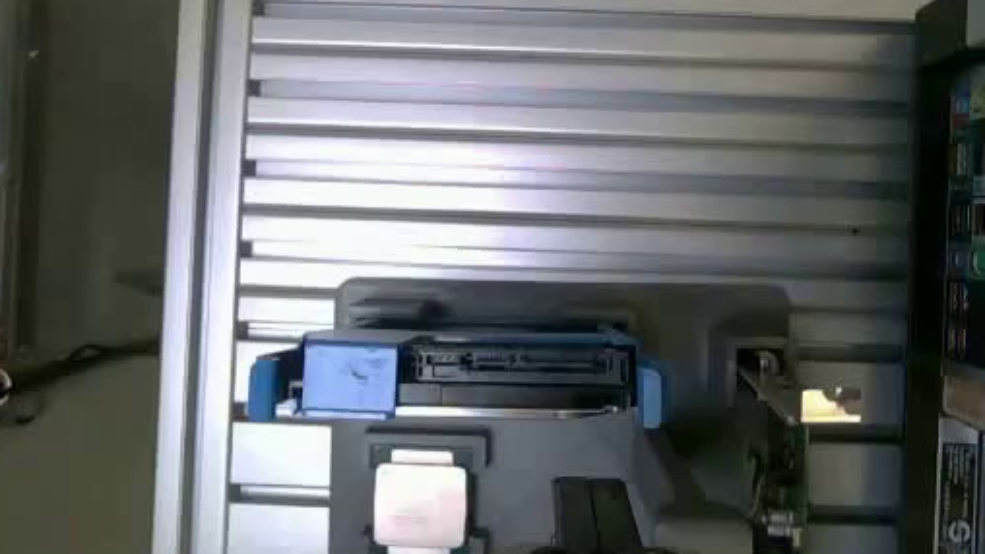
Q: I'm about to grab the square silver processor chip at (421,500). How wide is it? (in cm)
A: ~4.2 cm
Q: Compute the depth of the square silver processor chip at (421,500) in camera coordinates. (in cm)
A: ~34.9 cm
